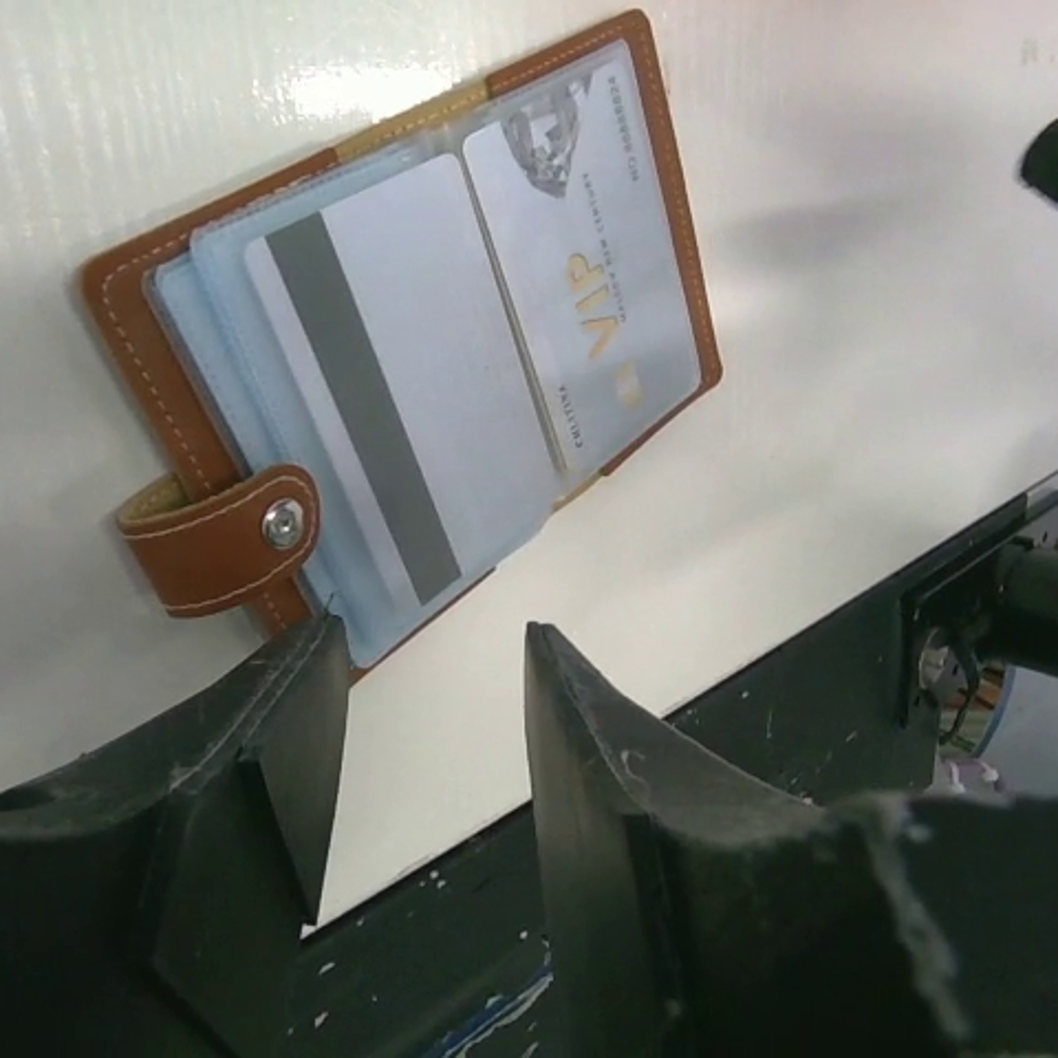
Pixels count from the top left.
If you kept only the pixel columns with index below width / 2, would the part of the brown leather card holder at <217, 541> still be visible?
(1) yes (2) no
(1)
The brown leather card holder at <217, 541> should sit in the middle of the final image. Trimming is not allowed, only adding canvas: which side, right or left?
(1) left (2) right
(1)
